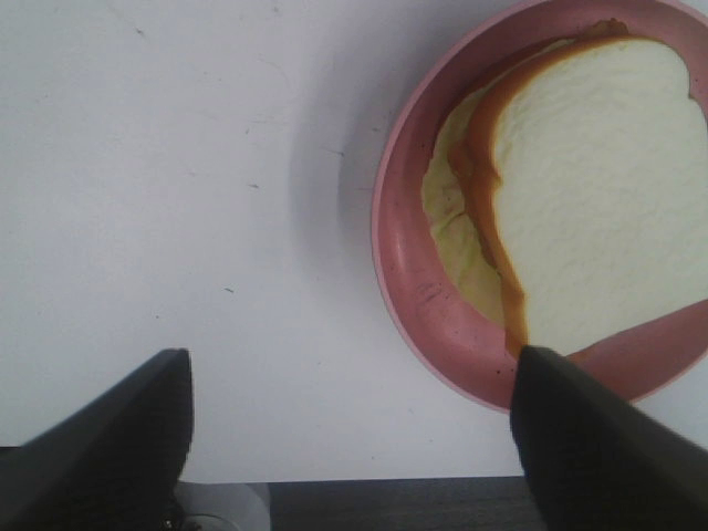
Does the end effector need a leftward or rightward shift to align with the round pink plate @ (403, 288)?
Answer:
right
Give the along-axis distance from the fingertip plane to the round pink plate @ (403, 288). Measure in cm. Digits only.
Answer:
15.3
